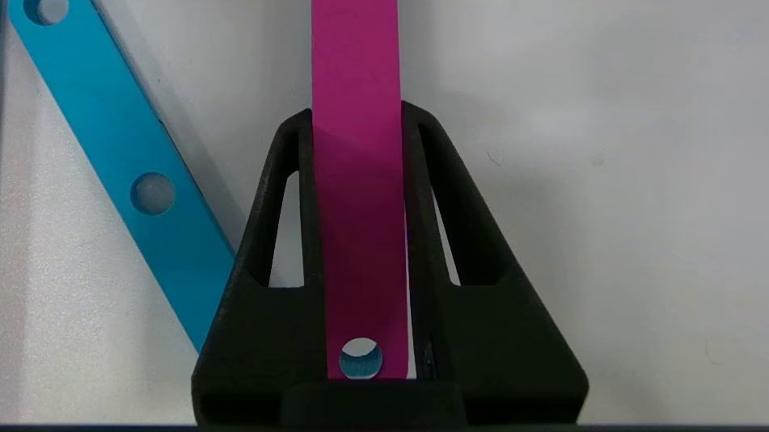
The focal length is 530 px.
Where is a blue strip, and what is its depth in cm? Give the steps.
Location: (71, 47)
Edges: (96, 171), (166, 132)
Size in pixels = √((166 − 96)² + (171 − 132)²) = 80 px
Physical size ≈ 1.8 cm
Depth = focal length × physical size ÷ size in pixels = 530 × 1.8 ÷ 80 = 11.9 cm
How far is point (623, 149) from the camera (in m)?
0.14
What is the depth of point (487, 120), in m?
0.14
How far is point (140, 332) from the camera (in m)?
0.12
